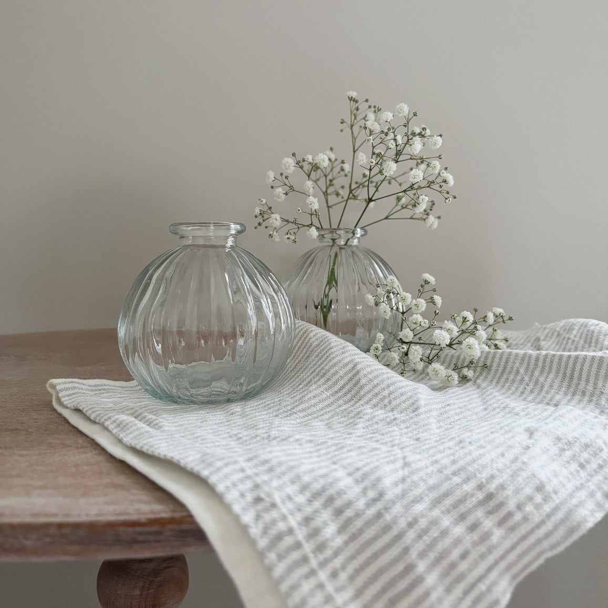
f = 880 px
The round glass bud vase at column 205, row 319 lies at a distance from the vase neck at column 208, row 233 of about 51 mm.
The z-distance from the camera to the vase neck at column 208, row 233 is 485 mm.
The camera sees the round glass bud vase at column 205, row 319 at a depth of 464 mm.
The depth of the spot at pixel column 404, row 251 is 708 mm.
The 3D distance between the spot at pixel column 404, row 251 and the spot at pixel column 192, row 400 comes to 292 mm.
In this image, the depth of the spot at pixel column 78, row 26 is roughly 654 mm.
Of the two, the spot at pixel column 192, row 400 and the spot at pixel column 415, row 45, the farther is the spot at pixel column 415, row 45.
